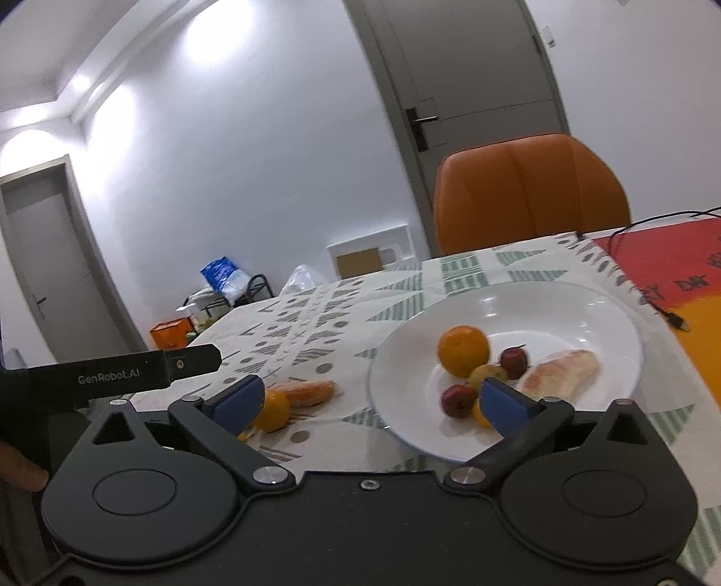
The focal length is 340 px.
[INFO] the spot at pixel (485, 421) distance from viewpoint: 204 mm.
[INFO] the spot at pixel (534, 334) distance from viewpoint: 272 mm.
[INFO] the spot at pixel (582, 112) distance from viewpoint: 1117 mm.
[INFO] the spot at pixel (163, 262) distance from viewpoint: 2192 mm.
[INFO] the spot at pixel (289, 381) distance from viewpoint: 333 mm.
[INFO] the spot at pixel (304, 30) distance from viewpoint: 1366 mm.
